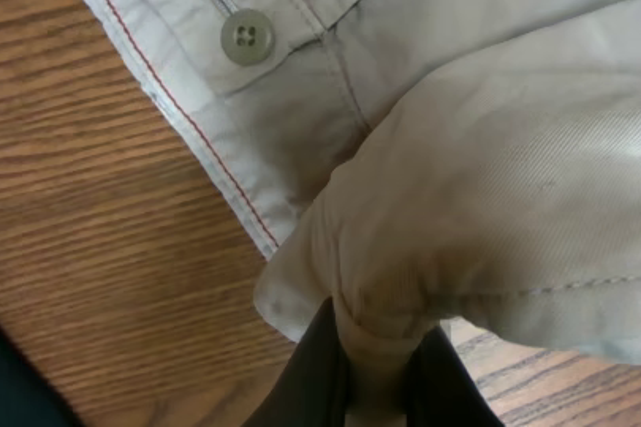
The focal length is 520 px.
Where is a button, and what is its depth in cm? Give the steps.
Position in the image: (247, 32)
Edges: (248, 10), (248, 65)
Apparent span = 65 - 10 = 55 px
True span: about 1.8 cm
Distance = focal length * true span / apparent span = 520 * 1.8 / 55 = 17.0 cm
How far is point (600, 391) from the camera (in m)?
0.206
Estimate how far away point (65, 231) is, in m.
0.183
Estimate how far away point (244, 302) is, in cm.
19.1
